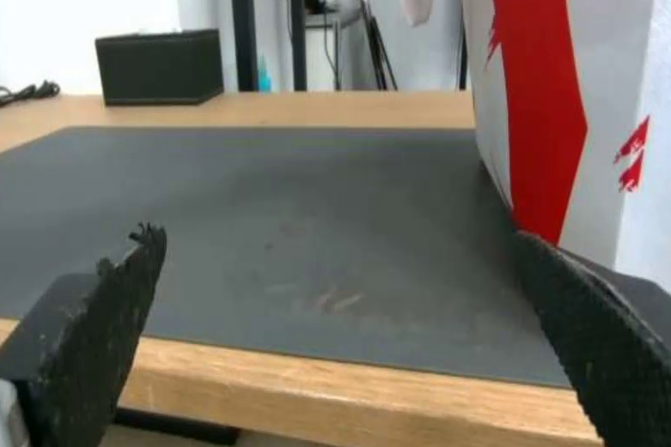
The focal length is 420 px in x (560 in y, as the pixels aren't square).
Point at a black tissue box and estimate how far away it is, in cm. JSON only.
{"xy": [167, 68], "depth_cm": 76.2}
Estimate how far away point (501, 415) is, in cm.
20.1
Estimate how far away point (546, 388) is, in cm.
20.9
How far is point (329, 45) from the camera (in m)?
1.836
